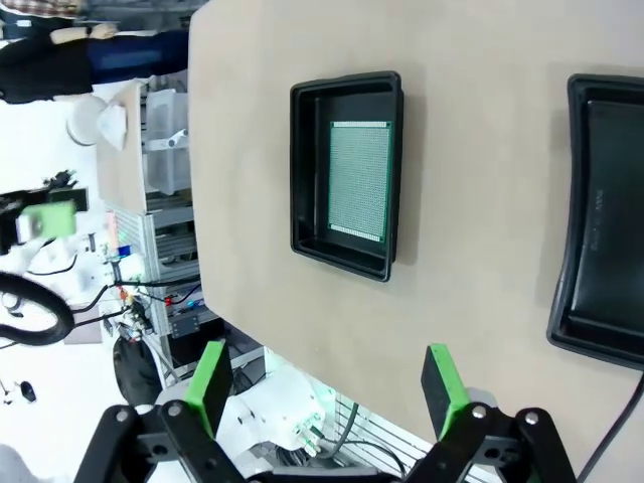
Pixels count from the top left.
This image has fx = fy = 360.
(1) how far away is the spot at (209, 373) from the camera in this shot
Report lengths in centimeters.
Solution: About 11.5 centimetres from the camera.
(2) Along the viewing direction, how far away is the spot at (365, 123) in centimeters?
Solution: About 34.1 centimetres.
(3) Which one is farther, camera-wise: the spot at (378, 26) or the spot at (534, 206)?
Solution: The spot at (378, 26) sits farther back.
(4) Estimate depth: the spot at (605, 165). Report lengths in centimeters.
Solution: Estimated at 19.3 centimetres.
(5) How far from the camera would you say the spot at (513, 24) is in centimeters?
Solution: 21.4 centimetres from the camera.
(6) i need the depth for the spot at (483, 220)
Report lengths in centimeters.
Solution: Approximately 27.8 centimetres.
(7) Kindly provide the distance between the spot at (378, 26) and the spot at (483, 220). Report lengths in centimeters.
Solution: The distance is about 21.2 centimetres.
(8) How far would I have to move to get from the spot at (365, 123) to the spot at (534, 206) in a straight line in centimeters?
Solution: That's roughly 18.1 centimetres.
